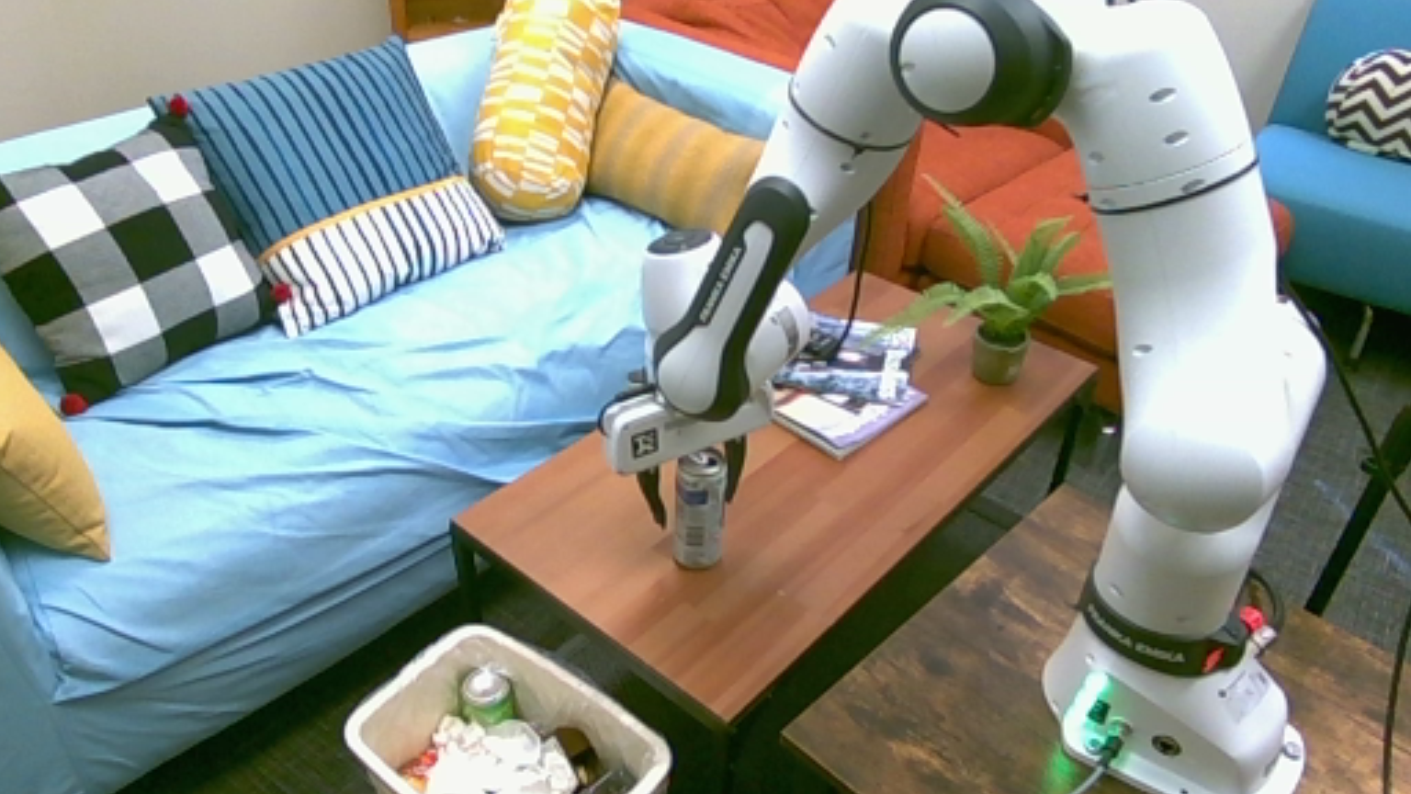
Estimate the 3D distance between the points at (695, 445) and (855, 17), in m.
0.52
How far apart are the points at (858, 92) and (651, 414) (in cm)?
43.8
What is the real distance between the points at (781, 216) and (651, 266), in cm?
21.6
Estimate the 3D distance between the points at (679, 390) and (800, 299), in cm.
16.1
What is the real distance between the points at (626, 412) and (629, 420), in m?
0.01
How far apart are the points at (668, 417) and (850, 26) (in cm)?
47.8
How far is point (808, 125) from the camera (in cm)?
87.5
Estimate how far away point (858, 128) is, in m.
0.85
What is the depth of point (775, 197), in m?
0.89
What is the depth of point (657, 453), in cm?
118.5
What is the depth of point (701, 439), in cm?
120.3
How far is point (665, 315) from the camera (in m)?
1.09
